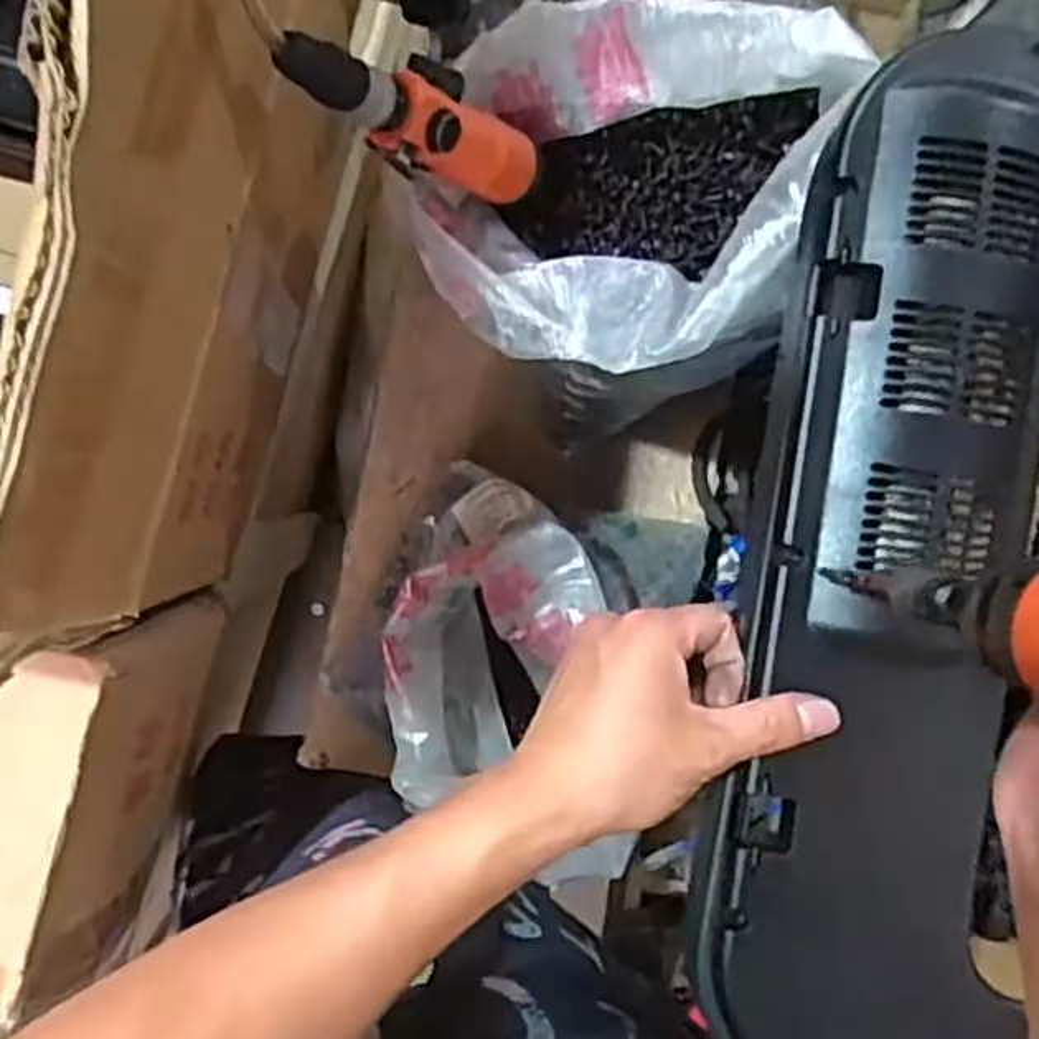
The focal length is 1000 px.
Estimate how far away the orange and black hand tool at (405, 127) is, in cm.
48.1
